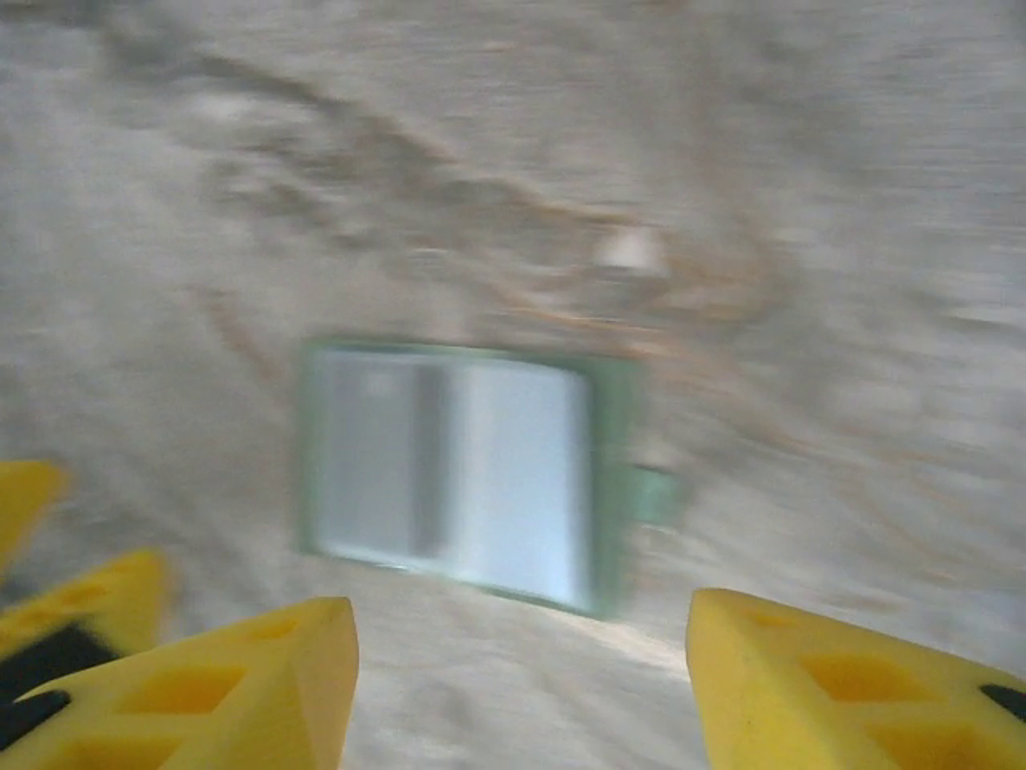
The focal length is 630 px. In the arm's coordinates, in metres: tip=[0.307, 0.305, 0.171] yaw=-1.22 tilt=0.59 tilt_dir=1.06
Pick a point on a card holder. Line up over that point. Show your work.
Card holder: pixel (465, 474)
Where the gripper would land: (684, 473)
Gap right in the picture ≈ -0.092 m
Gap up in the picture ≈ -0.004 m
Picture right, in the arm's axes = (cos(yaw), sin(yaw)) = (cos(-1.22), sin(-1.22)) = (0.344, -0.939)
Picture up, in the arm's axes = (-sin(yaw), cos(yaw)) = (0.939, 0.344)
Move = gap right * picture right + gap up * picture up = -0.092 * (0.344, -0.939) + (-0.004) * (0.939, 0.344) = (-0.035, 0.085) m
Goal = tip + move = (0.307, 0.305) + (-0.035, 0.085) = (0.272, 0.390) m
Distance to move = sqrt((-0.035)^2 + 0.085^2) = 0.092 m
Lined up before moving (within 0.02 m)? 0.092 >= 0.02, so no
